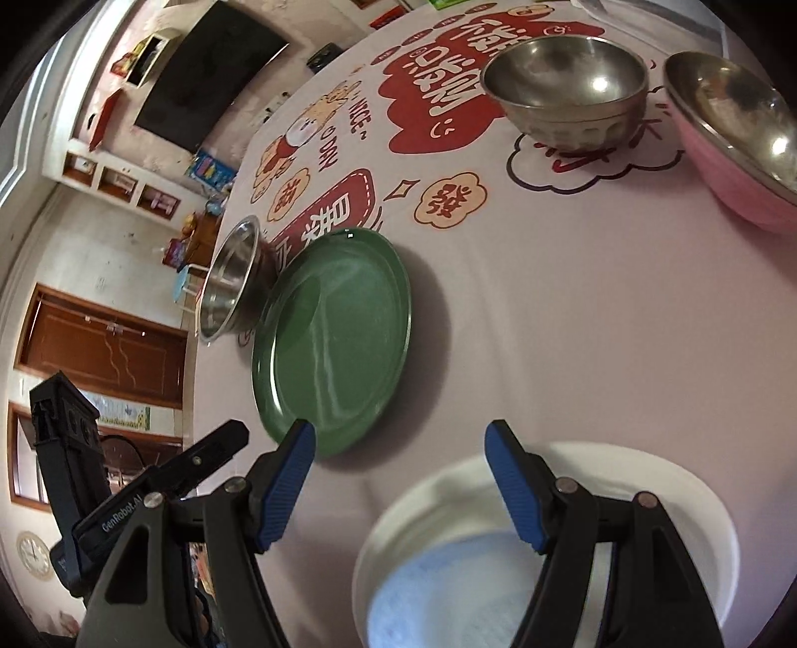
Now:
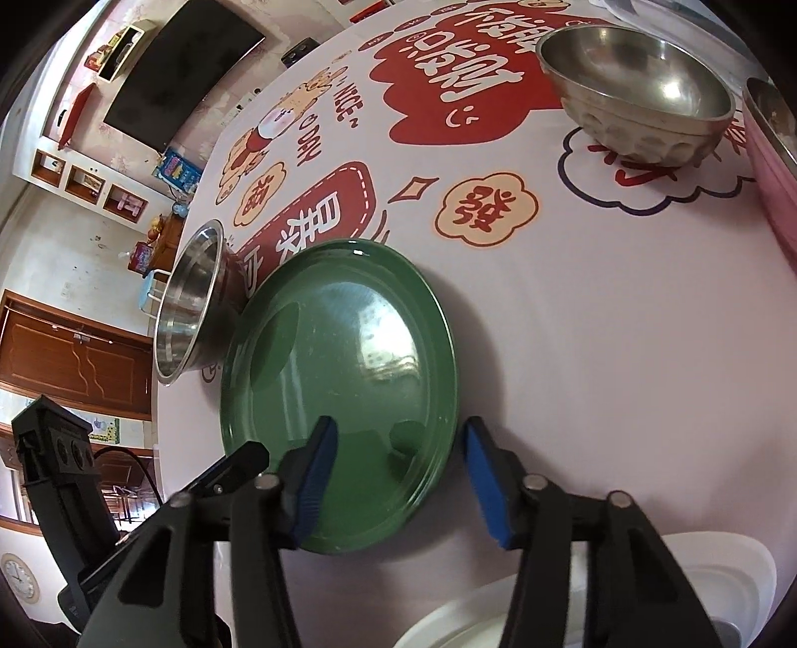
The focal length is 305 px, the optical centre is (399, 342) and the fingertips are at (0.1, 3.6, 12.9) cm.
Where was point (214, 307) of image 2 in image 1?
[251, 284]
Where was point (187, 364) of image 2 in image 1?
[226, 329]
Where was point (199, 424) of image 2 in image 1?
[232, 383]
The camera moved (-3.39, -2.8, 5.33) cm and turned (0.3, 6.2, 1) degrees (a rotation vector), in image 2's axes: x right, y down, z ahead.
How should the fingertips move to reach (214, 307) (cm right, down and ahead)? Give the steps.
Match in image 1: (251, 284)
Lens distortion: too large to triangulate
Estimated depth ≈ 18.7 cm
Right of the camera ≈ -13.2 cm
Down from the camera ≈ -2.5 cm
From the fingertips = (right, down, depth) - fingertips = (-13.2, -2.5, 18.7) - (0.1, 3.6, 12.9) = (-13.3, -6.1, 5.8) cm
Between the fingers? no
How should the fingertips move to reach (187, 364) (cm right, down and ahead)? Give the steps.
Match in image 1: (226, 329)
Lens distortion: too large to triangulate
Estimated depth ≈ 18.9 cm
Right of the camera ≈ -16.0 cm
Down from the camera ≈ 1.6 cm
From the fingertips = (right, down, depth) - fingertips = (-16.0, 1.6, 18.9) - (0.1, 3.6, 12.9) = (-16.1, -2.0, 6.0) cm
Between the fingers? no
